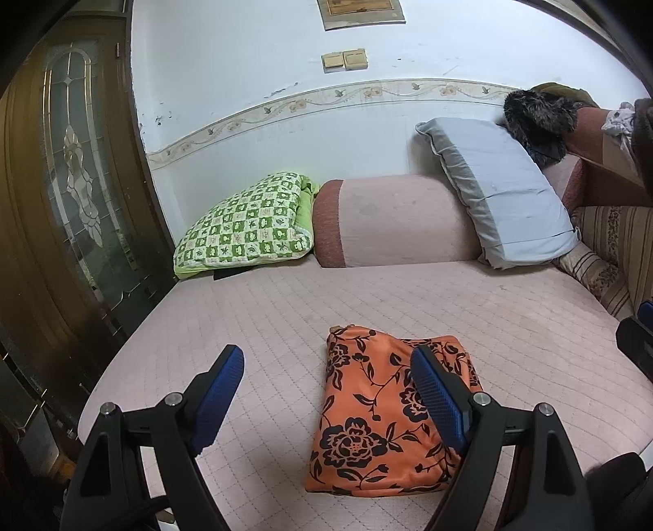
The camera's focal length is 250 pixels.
How far does the camera sit from the pink sofa seat at <285, 311>?

0.612 metres.

What's the length of the vector from the pink sofa seat at <285, 311> to pixel <371, 305>?

0.209 metres.

What depth does the camera see pixel <236, 152> at?

0.969 metres.

